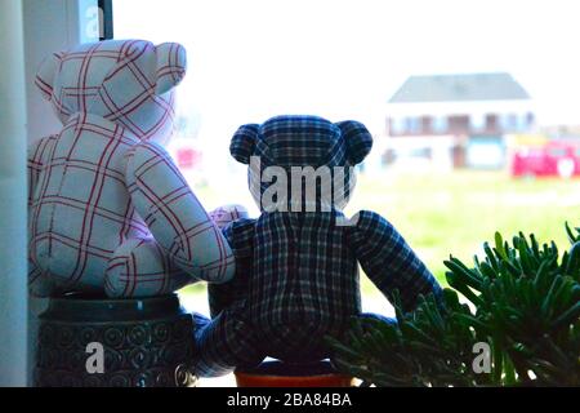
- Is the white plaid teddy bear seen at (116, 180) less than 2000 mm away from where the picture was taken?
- yes
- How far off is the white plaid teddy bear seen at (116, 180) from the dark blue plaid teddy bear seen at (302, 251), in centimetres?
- Close to 18.9 cm.
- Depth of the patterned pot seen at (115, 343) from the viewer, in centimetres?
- Roughly 112.7 cm.
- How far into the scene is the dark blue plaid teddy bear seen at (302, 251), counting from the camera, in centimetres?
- Looks like 116.5 cm.
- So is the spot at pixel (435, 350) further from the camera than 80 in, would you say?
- no
